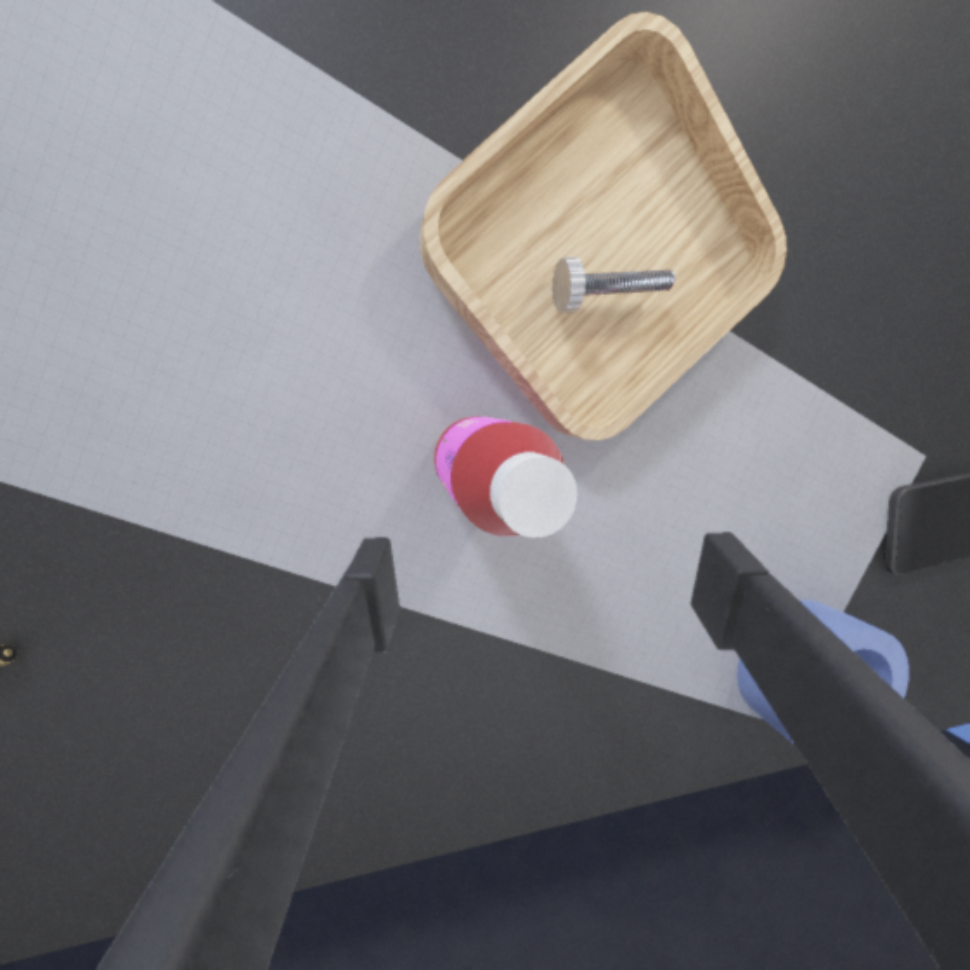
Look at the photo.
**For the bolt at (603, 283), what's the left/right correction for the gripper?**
49 mm to the right

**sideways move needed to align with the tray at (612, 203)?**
56 mm to the right

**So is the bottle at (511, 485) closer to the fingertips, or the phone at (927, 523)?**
the bottle

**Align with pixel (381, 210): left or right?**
left

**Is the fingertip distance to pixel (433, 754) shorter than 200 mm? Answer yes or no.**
no

